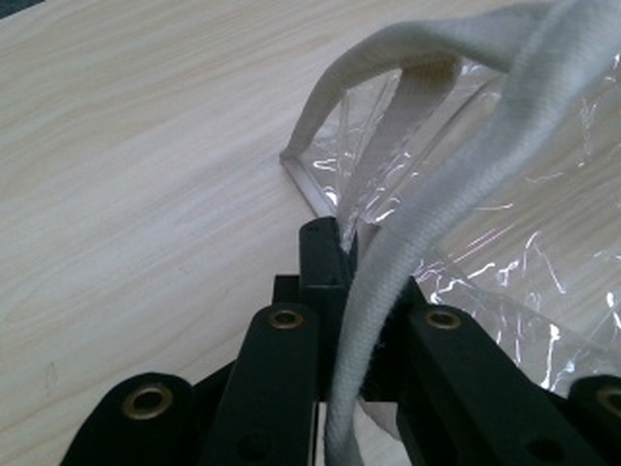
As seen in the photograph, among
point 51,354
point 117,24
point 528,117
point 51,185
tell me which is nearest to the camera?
point 528,117

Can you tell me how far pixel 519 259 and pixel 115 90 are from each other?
261 millimetres

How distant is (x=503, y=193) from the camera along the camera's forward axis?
0.250 meters

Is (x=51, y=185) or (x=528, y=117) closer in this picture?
(x=528, y=117)

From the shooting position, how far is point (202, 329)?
8.78 inches

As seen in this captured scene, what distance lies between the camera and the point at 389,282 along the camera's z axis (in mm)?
74

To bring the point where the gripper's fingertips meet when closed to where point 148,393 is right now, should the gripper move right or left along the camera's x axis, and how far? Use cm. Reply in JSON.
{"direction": "left", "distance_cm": 3.1}

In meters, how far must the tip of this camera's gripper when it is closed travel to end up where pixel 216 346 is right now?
0.132

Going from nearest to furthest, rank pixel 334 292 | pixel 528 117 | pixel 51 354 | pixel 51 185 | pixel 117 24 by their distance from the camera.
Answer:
1. pixel 528 117
2. pixel 334 292
3. pixel 51 354
4. pixel 51 185
5. pixel 117 24

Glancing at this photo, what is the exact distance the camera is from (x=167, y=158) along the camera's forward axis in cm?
24.7

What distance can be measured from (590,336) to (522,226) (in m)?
0.069

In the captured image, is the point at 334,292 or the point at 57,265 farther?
the point at 57,265

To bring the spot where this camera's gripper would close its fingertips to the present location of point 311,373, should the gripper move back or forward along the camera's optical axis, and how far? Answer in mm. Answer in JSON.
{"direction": "back", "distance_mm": 51}

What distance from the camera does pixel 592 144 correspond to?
0.260m

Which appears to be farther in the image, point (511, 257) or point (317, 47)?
point (317, 47)

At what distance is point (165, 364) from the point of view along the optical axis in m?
0.218

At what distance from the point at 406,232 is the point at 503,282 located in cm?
19.0

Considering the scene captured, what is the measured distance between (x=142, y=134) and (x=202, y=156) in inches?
1.54

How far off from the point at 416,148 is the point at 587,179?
10.3 centimetres

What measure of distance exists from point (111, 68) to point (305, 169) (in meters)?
0.140

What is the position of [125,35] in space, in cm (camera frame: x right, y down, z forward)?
(-12.0, -12.7, 26.8)

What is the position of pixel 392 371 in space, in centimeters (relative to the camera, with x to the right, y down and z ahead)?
(1.7, 2.8, 8.6)

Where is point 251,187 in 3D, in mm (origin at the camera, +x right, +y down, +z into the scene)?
(-34, -26, 245)

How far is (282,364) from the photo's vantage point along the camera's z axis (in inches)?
2.55

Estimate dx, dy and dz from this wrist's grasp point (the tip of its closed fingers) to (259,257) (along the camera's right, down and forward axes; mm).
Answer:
(-36, 6, 120)

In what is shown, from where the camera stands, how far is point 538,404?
5.6 cm

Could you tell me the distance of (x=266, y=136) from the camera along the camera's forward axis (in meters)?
0.253
